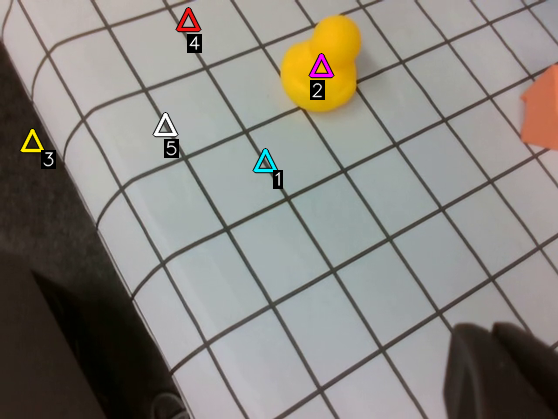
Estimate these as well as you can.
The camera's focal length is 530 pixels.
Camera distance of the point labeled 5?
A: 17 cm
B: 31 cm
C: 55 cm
B
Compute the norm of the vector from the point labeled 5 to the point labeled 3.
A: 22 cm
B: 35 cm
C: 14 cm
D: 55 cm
D
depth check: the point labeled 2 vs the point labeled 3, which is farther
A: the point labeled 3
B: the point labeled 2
A
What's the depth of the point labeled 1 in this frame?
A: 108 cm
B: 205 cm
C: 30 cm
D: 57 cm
C
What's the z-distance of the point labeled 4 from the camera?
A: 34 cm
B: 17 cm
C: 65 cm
A
